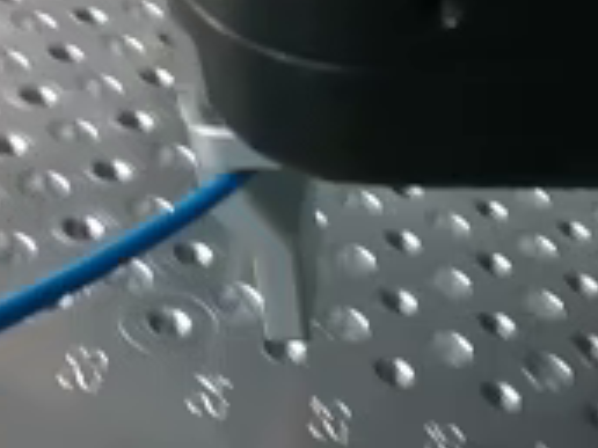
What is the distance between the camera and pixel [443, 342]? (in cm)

19.4cm

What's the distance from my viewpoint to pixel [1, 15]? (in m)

0.254m

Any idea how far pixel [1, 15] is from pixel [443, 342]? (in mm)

131mm

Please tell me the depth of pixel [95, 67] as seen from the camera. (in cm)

24.4cm

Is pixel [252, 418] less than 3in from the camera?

No

